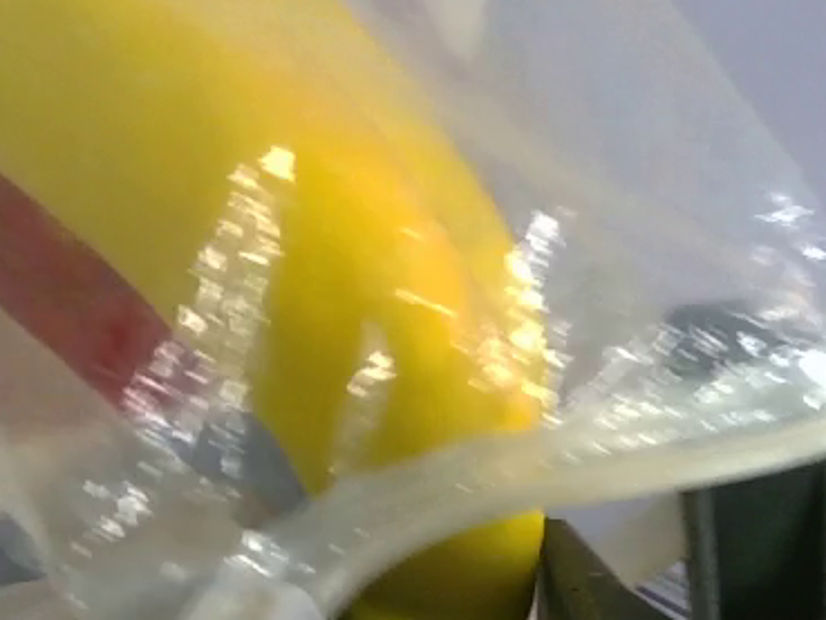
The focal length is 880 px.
Input: Q: lateral offset of the banana at column 348, row 278 from the end effector's fingertips. (Unit: m)
Output: For the banana at column 348, row 278: 0.007 m to the left.
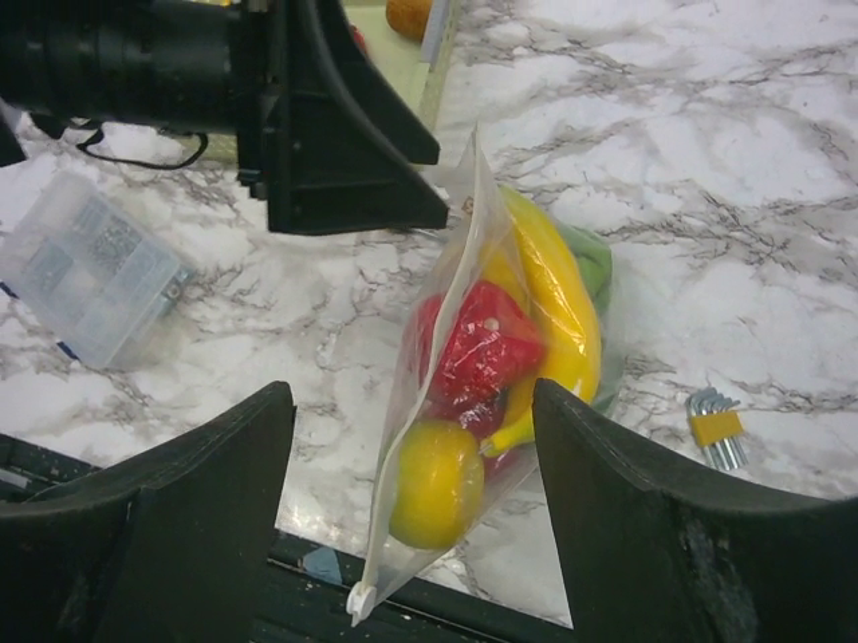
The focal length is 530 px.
Input: Q: lateral offset of the lemon at column 433, row 485 from the end effector's fingertips. (Unit: m)
Output: For the lemon at column 433, row 485: 0.007 m to the right.
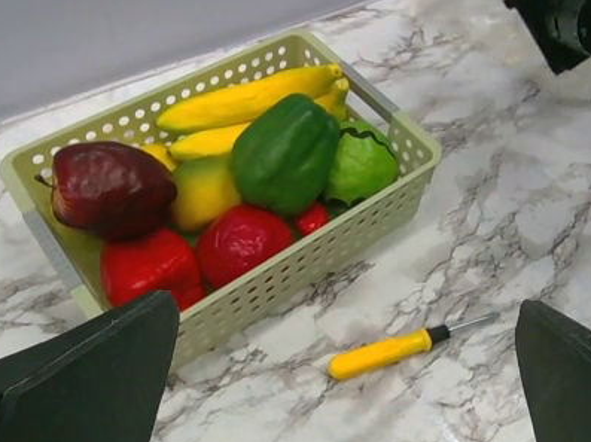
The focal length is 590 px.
Input: Q: lateral offset of the yellow-and-black stick at column 384, row 351 from the end effector's fingertips. (Unit: m)
Output: For the yellow-and-black stick at column 384, row 351: 0.021 m to the right.
